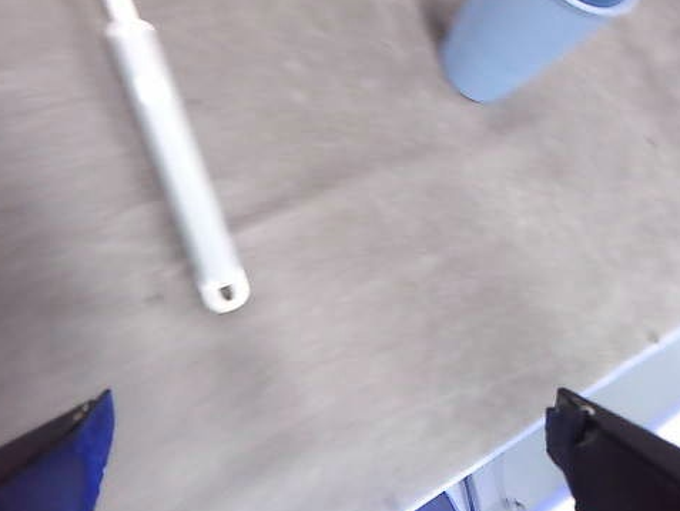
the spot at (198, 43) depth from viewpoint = 384mm
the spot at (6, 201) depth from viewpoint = 310mm
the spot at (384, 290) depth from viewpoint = 366mm
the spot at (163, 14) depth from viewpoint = 383mm
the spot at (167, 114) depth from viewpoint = 338mm
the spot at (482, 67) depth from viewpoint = 416mm
